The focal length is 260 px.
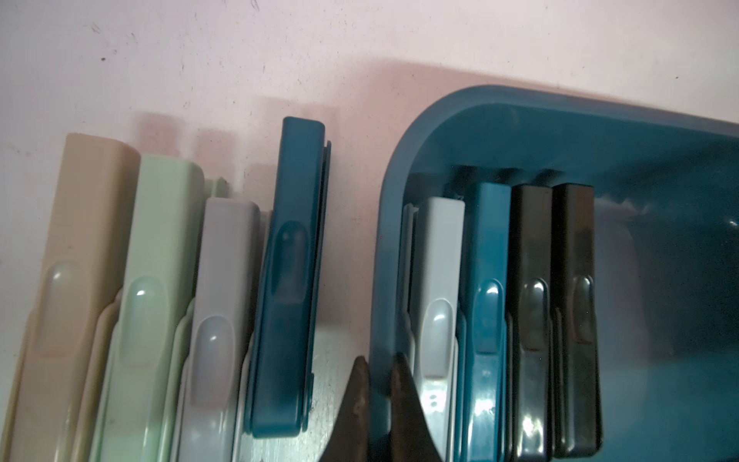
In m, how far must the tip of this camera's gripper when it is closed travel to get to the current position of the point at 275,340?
0.046

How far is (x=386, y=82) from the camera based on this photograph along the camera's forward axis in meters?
0.169

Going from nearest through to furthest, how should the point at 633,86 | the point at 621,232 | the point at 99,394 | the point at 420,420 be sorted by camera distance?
1. the point at 420,420
2. the point at 99,394
3. the point at 621,232
4. the point at 633,86

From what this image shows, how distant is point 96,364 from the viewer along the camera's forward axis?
10.0 cm

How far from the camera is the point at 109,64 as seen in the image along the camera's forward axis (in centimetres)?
13.9

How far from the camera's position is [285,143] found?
121mm

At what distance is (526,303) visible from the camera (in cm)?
14.2

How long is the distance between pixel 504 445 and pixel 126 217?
8.30 inches

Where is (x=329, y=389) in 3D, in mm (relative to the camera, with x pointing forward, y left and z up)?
(148, 23, -86)

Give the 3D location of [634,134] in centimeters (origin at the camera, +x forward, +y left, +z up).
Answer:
(12.8, -13.2, 4.4)

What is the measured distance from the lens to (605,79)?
0.668ft

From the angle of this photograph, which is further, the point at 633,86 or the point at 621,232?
the point at 633,86

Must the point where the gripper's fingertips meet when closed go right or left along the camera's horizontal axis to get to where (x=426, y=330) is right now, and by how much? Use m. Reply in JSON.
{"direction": "right", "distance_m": 0.029}

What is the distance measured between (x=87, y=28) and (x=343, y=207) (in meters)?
0.163

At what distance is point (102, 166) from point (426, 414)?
17.7cm

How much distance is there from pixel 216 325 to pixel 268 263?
0.031 meters

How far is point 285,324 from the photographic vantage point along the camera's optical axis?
115 mm

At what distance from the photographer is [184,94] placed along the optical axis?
0.144 m

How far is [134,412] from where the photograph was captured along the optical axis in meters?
0.100

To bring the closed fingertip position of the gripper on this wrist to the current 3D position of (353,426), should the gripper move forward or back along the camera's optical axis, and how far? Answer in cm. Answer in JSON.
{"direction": "back", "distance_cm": 3.2}

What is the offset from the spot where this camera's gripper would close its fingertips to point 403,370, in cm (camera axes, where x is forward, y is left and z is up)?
(-1.0, -1.1, 0.6)

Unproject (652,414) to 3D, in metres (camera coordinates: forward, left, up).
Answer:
(0.180, -0.198, -0.122)

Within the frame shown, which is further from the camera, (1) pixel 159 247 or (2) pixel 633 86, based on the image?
(2) pixel 633 86

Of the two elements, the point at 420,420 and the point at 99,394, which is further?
the point at 99,394

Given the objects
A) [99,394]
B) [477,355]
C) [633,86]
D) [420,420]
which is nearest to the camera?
[420,420]

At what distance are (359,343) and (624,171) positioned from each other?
0.193m

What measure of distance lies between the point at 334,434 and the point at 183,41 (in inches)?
7.70
